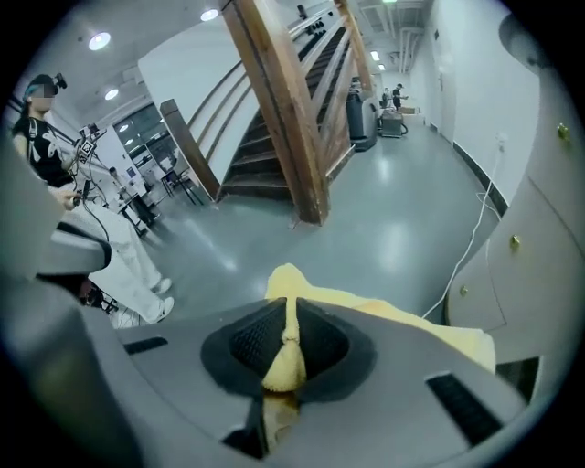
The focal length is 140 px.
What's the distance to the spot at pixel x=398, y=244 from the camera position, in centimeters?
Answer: approximately 55.6 centimeters
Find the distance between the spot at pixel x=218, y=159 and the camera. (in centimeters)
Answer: approximately 149.1 centimeters
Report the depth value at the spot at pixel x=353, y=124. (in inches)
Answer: approximately 49.0 inches
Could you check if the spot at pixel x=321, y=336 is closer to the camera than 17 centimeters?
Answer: yep
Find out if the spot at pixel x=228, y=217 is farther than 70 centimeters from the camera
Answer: yep
